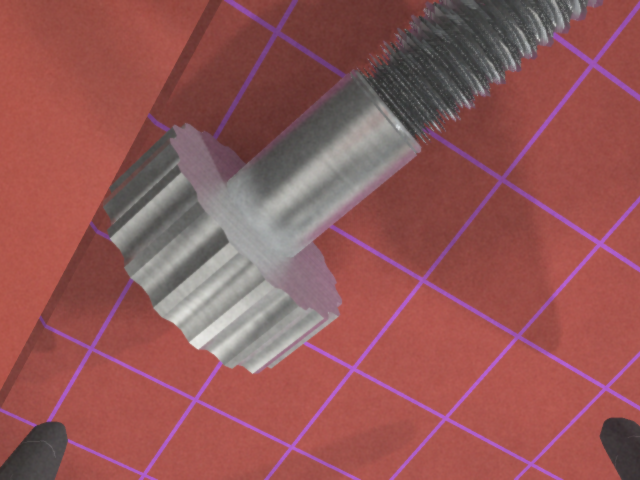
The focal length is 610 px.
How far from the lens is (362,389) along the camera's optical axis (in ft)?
0.432

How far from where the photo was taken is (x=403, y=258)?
0.394 feet

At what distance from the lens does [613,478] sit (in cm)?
14.4

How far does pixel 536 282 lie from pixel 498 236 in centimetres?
1.3

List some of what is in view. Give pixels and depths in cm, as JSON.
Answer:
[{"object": "bolt", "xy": [305, 181], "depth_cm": 8.5}]

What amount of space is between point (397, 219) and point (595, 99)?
0.132 feet

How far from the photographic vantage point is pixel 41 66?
0.829m

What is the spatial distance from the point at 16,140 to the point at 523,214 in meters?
0.897

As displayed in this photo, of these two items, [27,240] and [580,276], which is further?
[27,240]

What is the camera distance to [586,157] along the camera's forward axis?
114mm

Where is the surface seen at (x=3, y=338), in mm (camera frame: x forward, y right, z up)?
(989, -521, -162)

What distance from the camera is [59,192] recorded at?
0.899 m

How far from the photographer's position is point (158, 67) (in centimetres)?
83.8

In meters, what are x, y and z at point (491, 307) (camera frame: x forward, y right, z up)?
(0.125, 0.034, -0.014)

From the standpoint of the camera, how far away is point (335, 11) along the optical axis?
4.02 inches

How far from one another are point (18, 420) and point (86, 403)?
0.016 m
